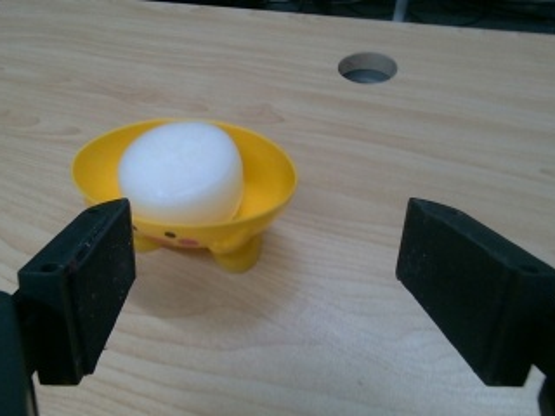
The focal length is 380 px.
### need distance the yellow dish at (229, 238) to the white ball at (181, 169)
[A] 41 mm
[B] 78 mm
A

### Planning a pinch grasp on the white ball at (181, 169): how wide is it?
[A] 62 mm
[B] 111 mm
A

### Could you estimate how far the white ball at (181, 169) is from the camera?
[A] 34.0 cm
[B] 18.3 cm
B

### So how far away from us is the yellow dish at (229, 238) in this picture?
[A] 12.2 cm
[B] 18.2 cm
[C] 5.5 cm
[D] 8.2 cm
B

